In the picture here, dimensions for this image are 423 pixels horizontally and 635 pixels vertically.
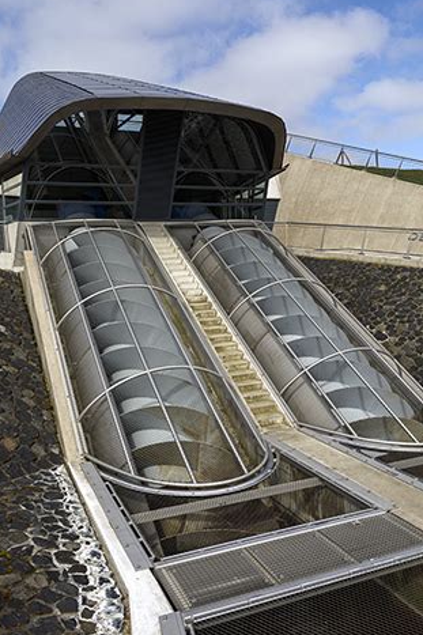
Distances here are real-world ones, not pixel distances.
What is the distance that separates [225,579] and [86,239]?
923 centimetres

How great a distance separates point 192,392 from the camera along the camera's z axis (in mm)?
9578

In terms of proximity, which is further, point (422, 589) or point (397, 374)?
point (397, 374)

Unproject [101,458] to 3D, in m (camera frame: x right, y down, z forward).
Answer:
(-1.63, 2.09, 8.52)

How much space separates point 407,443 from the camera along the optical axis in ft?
31.6

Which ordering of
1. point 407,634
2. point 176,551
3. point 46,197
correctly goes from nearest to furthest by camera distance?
point 407,634 → point 176,551 → point 46,197

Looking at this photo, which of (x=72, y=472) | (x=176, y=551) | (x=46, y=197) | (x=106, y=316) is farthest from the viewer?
(x=46, y=197)

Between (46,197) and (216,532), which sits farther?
(46,197)

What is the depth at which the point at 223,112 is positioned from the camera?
15.3m

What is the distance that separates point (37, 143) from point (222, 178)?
7.14 meters

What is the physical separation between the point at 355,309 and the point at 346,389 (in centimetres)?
495

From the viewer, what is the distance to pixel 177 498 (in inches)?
305

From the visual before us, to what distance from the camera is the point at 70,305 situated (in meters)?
11.4

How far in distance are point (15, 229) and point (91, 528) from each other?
9.98m

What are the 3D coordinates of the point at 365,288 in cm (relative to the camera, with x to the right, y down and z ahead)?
(420, -78, 1558)

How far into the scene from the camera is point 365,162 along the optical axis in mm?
23106

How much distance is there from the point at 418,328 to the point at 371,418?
14.4 feet

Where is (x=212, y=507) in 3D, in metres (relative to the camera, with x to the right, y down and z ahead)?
(0.02, 2.44, 7.40)

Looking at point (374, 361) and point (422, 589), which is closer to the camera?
point (422, 589)

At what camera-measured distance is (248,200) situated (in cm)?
1967

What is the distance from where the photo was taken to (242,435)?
30.6 feet

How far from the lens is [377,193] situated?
2213 centimetres

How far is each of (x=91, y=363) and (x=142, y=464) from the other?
2.29 metres
